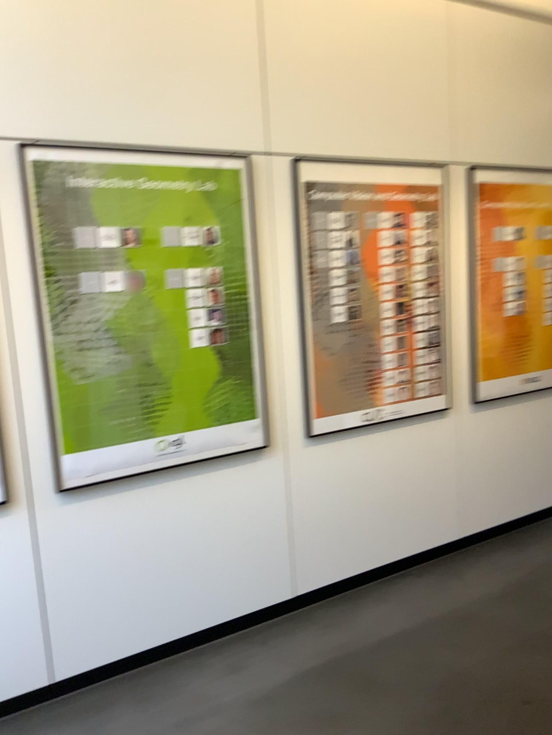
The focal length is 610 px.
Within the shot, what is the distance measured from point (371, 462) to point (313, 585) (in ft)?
2.20

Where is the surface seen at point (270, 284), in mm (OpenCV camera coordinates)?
(-20, -337, 2717)

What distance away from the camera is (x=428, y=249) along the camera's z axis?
3139 mm

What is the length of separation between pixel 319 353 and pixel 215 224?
30.7 inches

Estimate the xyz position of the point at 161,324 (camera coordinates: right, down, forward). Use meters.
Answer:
(-0.46, -0.14, 2.46)

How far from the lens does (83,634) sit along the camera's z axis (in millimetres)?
2443

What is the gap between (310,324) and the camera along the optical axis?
2836 mm

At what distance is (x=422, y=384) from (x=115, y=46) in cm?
212

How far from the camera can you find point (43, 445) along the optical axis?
229cm

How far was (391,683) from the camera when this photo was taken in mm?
2342

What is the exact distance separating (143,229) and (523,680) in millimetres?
2277

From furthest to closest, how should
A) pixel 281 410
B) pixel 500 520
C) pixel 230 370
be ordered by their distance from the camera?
pixel 500 520, pixel 281 410, pixel 230 370

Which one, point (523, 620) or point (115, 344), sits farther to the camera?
point (523, 620)

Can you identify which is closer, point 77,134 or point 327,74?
point 77,134

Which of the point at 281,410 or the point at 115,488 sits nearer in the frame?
the point at 115,488

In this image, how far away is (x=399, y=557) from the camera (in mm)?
3268

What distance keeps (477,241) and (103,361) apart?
2116mm

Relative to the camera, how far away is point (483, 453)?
3510mm

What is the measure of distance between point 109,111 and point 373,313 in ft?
4.91

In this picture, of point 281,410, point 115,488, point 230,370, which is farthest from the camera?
point 281,410

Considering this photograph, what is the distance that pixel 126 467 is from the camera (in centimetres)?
244

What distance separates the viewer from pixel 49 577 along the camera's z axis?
7.72 ft

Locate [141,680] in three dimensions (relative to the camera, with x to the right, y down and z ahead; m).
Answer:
(-0.54, 1.31, 2.46)
